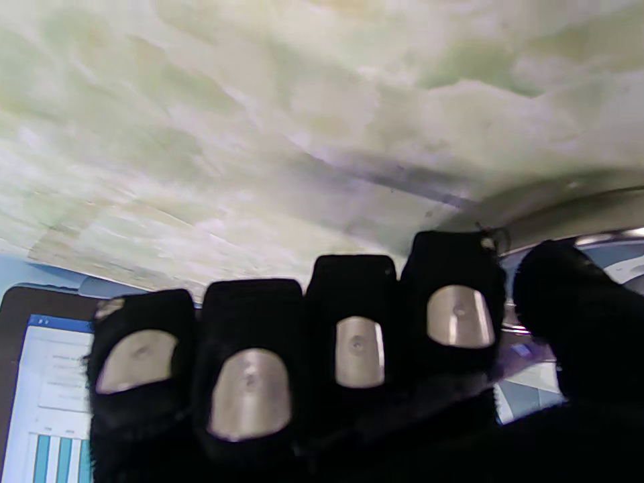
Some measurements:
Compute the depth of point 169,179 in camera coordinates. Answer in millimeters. 173
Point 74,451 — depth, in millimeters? 410
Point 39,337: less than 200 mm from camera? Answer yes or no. no
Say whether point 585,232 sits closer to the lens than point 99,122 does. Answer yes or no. yes
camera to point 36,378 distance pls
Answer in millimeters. 432
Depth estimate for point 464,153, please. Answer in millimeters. 115
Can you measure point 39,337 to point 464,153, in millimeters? 527
